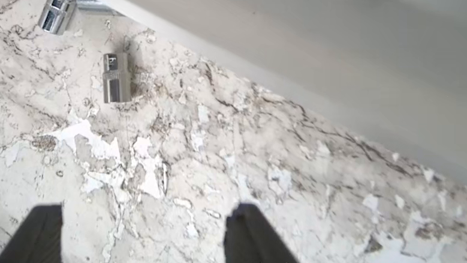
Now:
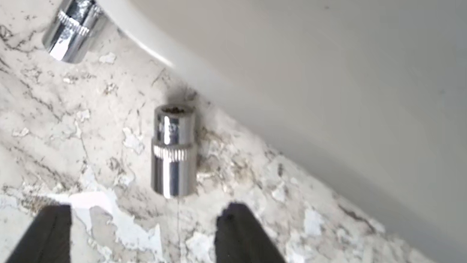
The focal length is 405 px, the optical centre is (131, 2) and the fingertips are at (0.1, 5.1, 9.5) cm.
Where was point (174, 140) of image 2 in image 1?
[113, 67]
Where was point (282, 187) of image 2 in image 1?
[183, 94]
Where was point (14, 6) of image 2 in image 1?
[23, 11]
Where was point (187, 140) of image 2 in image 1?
[122, 69]
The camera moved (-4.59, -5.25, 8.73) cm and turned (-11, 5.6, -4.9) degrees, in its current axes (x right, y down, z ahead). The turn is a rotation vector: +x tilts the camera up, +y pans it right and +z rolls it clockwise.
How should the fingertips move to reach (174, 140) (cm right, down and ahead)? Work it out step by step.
Same point in image 1: (113, 67)
Lens distortion: small
Without the rotation = (113, 67) rotated by (11, -5.6, 4.9) degrees = (71, -14)
Disparity in y = -14 − 140 = -154 px
Pixels from centre = -14 − 2 = -16 px
Depth = (focal length × move down − pixels from centre × move ahead) / disparity = (405 × (-5.25) − (-16) × 8.73) / (-154) = (-2126.25 − (-139.68)) / (-154) = -1986.57 / (-154) = 12.9 cm
Right of the camera ≈ 1.4 cm
Down from the camera ≈ 4.1 cm
From the fingertips = (right, down, depth) − fingertips = (1.4, 4.1, 12.9) − (0.1, 5.1, 9.5) = (1.3, -1.0, 3.4) cm
Between the fingers? no
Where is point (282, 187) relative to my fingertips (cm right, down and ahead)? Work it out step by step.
Same point in image 1: (183, 94)
Lens distortion: small
Without the rotation = (183, 94) rotated by (11, -5.6, 4.9) degrees = (138, 17)
Disparity in y = 17 − 187 = -170 px
Pixels from centre = 17 − 2 = 15 px
Depth = (focal length × move down − pixels from centre × move ahead) / disparity = (405 × (-5.25) − 15 × 8.73) / (-170) = (-2126.25 − 130.95) / (-170) = -2257.2 / (-170) = 13.3 cm
Right of the camera ≈ 5.0 cm
Down from the camera ≈ 5.7 cm
From the fingertips = (right, down, depth) − fingertips = (5.0, 5.7, 13.3) − (0.1, 5.1, 9.5) = (4.9, 0.6, 3.8) cm
Between the fingers? no
